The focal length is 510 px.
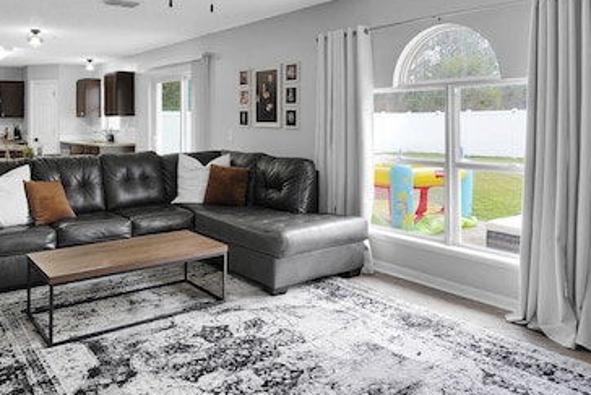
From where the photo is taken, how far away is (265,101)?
5788 mm

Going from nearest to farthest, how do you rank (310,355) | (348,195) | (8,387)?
(8,387) → (310,355) → (348,195)

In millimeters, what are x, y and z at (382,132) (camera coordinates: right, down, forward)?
(784, -611, 4775)

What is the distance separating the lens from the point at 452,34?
13.5 feet

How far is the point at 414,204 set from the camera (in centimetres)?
463

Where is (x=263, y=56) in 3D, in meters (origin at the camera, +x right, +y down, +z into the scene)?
(-0.37, -1.64, 5.78)

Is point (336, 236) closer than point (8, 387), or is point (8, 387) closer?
point (8, 387)

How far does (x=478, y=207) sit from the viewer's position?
166 inches

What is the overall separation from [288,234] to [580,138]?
6.56 feet

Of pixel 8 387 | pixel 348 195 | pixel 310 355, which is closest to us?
pixel 8 387

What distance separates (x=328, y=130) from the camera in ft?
16.1

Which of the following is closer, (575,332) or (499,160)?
(575,332)

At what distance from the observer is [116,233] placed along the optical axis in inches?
166

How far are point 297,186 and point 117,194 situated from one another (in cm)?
176

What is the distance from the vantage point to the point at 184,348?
2989 mm

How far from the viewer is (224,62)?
21.0ft

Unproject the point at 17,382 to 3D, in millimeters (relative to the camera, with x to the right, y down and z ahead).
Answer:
(-1375, 904, 2528)

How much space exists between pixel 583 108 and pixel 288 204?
246 cm

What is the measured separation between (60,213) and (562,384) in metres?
3.66

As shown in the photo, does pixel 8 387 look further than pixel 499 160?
No

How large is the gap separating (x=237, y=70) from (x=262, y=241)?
9.69 ft

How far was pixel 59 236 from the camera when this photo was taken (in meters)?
3.96

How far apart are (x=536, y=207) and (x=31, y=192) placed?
382 cm
